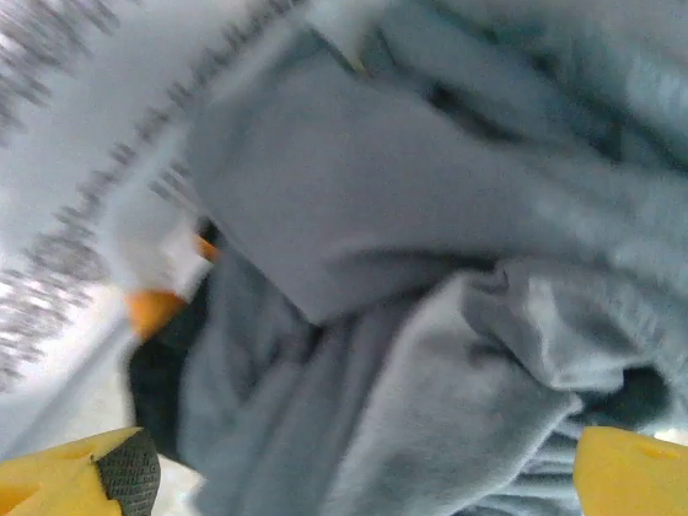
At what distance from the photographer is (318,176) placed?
0.188 metres

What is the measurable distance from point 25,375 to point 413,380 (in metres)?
0.396

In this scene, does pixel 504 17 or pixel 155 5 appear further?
pixel 155 5

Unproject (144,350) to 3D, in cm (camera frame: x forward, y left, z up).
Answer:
(26.0, 10.6, -5.0)

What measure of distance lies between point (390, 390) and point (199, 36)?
0.994 ft

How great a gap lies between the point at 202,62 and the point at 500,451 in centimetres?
33.3

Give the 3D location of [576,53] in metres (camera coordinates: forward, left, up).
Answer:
(0.250, -0.123, 0.108)

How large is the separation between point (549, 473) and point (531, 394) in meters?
0.037

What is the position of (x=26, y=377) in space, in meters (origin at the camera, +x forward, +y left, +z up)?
(0.413, 0.269, -0.102)

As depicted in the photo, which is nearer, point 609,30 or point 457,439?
point 457,439

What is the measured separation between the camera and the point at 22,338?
1.275ft

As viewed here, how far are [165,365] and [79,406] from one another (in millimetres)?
235

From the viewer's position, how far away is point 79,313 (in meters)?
0.414

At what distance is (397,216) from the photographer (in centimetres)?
17.0

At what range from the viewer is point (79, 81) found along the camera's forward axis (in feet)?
1.014

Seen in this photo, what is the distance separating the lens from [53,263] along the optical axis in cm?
37.0

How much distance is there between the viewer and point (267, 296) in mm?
212

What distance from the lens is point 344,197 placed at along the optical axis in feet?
0.591

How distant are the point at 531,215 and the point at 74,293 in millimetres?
374

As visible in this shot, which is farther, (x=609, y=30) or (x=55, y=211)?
(x=55, y=211)

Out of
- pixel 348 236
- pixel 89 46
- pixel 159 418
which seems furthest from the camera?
pixel 89 46

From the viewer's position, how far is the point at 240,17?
36.0cm

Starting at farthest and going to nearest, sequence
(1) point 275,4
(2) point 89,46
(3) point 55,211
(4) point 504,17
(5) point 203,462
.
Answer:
1. (1) point 275,4
2. (3) point 55,211
3. (2) point 89,46
4. (4) point 504,17
5. (5) point 203,462
